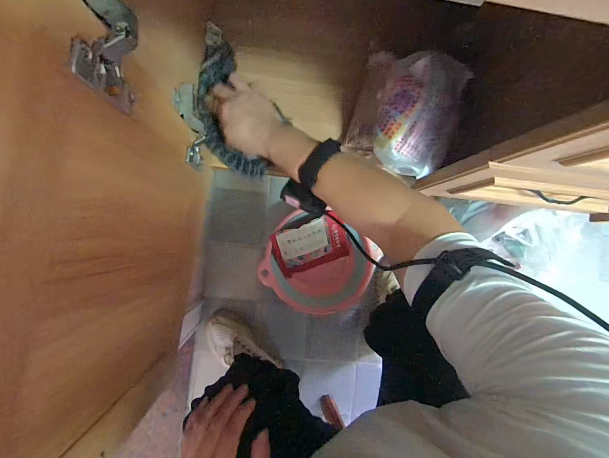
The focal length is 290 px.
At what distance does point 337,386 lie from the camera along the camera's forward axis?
2.632 ft

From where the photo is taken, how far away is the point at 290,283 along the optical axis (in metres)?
0.785

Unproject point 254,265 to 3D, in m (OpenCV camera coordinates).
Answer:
(-0.138, 0.101, 0.787)

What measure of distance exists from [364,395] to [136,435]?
60.0 cm

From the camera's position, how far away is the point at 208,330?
753mm

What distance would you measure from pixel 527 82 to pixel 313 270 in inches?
23.27

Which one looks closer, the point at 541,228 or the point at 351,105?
the point at 351,105

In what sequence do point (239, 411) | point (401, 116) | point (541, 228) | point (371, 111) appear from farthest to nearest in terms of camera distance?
point (541, 228) > point (371, 111) > point (401, 116) > point (239, 411)

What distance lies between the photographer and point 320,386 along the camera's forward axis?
0.799 metres

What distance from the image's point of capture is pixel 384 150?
0.416 m

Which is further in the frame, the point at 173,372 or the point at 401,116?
the point at 173,372

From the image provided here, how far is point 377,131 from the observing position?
420 mm

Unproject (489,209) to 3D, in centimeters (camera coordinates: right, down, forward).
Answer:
(46.2, -4.8, 71.6)

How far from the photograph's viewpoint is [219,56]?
45.5 centimetres

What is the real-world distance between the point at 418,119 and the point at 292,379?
1.516 feet

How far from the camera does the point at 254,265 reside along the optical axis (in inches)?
31.00

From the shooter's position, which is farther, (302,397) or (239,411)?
(302,397)

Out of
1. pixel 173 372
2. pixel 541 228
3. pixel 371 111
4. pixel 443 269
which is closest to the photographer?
pixel 443 269

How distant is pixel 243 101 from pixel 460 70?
29.7 centimetres

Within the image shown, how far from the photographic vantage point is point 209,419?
0.317 m

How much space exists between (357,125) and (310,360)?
2.094ft

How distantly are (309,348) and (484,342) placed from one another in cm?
65.6

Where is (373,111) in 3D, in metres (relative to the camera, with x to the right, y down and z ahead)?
(0.108, -0.184, 0.452)
